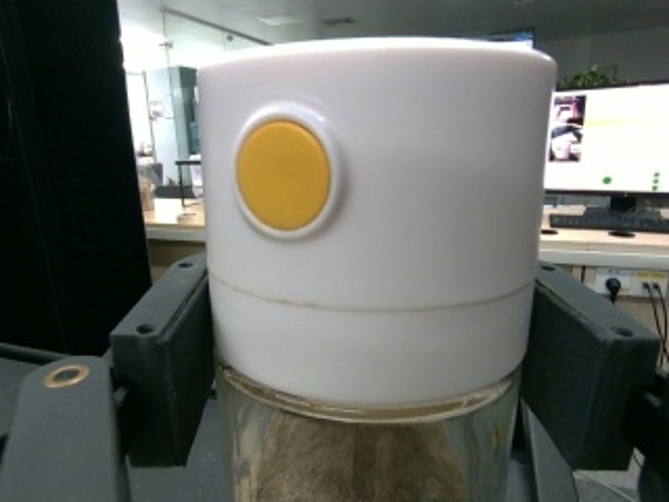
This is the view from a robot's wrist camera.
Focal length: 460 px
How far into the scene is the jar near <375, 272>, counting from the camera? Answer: ~6.3 centimetres.
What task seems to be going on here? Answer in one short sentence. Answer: A gripper seems to be grasping a glass container by its white lid, perhaps to lift or open it.
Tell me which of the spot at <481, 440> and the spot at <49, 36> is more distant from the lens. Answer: The spot at <49, 36>.
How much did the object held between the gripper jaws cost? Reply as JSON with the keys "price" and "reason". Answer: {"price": null, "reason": "The photo doesn't show what it cost."}
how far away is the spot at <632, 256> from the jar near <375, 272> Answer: ~137.8 centimetres.
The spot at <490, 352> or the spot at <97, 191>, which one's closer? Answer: The spot at <490, 352>.
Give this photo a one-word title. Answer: Gripped
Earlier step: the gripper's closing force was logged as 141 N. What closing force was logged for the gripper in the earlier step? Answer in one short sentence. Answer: The logged closing force was 141 N.
